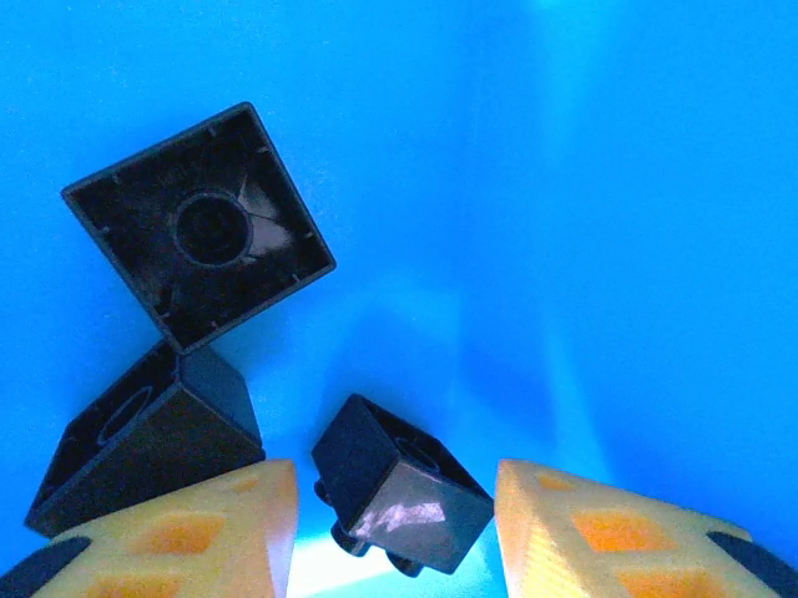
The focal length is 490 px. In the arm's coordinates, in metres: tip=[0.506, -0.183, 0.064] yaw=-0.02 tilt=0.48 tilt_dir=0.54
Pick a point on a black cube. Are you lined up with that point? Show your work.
Black cube: pixel (403, 497)
Spot straight below the gripper: (379, 465)
Gap right in the image ~ 0.004 m
Gap up in the image ~ -0.007 m
Image right, in the arm's axes = (cos(yaw), sin(yaw)) = (cos(-0.02), sin(-0.02)) = (1.000, -0.020)
Image up, in the arm's axes = (-sin(yaw), cos(yaw)) = (0.020, 1.000)
Move = gap right * image right + gap up * image up = 0.004 * (1.000, -0.020) + (-0.007) * (0.020, 1.000) = (0.004, -0.007) m
Target = tip + move = (0.506, -0.183) + (0.004, -0.007) = (0.510, -0.190) m
Distance to move = sqrt(0.004**2 + (-0.007)**2) = 0.008 m
Lined up (within 0.02 m)? 0.008 < 0.02, so yes
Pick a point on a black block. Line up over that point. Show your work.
Black block: pixel (172, 426)
Spot straight below the gripper: (379, 465)
Gap right in the image ~ -0.037 m
Gap up in the image ~ 0.018 m
Image right, in the arm's axes = (cos(yaw), sin(yaw)) = (cos(-0.02), sin(-0.02)) = (1.000, -0.020)
Image up, in the arm's axes = (-sin(yaw), cos(yaw)) = (0.020, 1.000)
Move = gap right * image right + gap up * image up = -0.037 * (1.000, -0.020) + 0.018 * (0.020, 1.000) = (-0.037, 0.019) m
Target = tip + move = (0.506, -0.183) + (-0.037, 0.019) = (0.469, -0.164) m
Distance to move = sqrt((-0.037)**2 + 0.019**2) = 0.042 m
Lined up to begin with (within 0.02 m)? 0.042 >= 0.02, so no
